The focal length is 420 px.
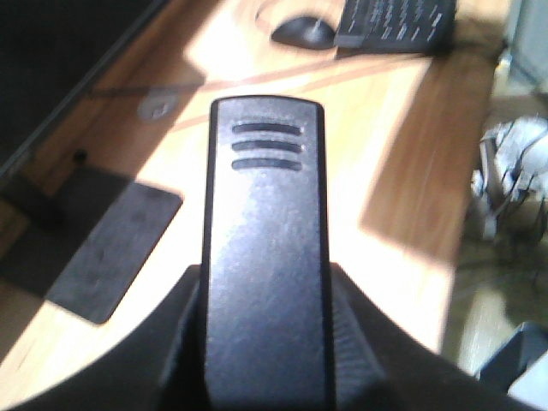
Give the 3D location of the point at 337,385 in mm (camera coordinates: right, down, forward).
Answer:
(11, 29, 64)

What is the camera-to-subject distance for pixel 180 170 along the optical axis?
552 millimetres

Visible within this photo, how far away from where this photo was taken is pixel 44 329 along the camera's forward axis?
1.528 feet

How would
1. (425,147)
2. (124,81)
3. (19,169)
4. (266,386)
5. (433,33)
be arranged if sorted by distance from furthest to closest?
(124,81), (433,33), (425,147), (19,169), (266,386)

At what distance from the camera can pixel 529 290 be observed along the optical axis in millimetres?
1125

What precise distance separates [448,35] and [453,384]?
1.843 feet

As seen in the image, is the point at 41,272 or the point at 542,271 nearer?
the point at 41,272

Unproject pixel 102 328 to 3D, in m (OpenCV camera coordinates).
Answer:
(-0.165, 0.145, 0.447)

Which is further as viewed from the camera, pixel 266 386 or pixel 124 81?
pixel 124 81

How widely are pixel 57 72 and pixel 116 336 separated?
0.264 meters

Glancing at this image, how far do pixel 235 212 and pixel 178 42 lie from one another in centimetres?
69.6

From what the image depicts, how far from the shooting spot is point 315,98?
0.559m

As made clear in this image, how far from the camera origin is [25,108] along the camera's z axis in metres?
0.376

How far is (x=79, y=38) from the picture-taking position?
1.338 ft

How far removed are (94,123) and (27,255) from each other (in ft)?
0.754

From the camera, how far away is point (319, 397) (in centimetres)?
6.1

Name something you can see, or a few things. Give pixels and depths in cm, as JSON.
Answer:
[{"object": "stapler", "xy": [266, 215], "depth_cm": 9.7}, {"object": "dark slab", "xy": [396, 20], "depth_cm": 56.0}, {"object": "black mouse", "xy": [301, 32], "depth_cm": 62.0}]

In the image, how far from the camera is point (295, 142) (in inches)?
4.13
